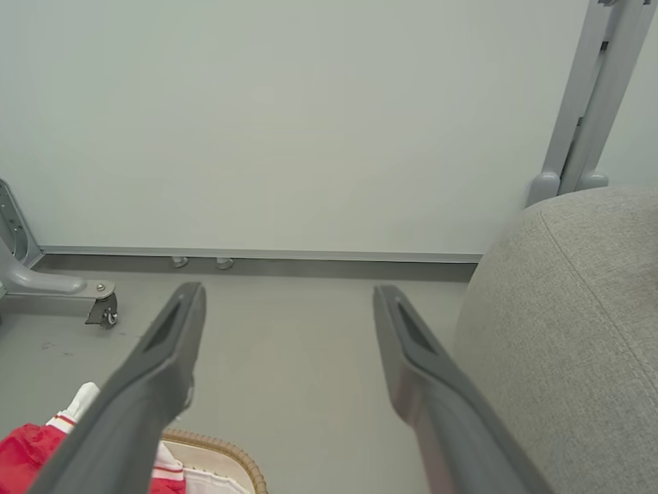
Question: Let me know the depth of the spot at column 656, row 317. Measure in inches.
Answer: 11.5 in

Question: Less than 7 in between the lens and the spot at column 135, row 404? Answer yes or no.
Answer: yes

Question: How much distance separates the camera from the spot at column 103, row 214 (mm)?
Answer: 772 mm

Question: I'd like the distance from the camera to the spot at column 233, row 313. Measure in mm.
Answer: 774 mm

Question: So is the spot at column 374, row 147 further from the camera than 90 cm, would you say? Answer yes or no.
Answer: no

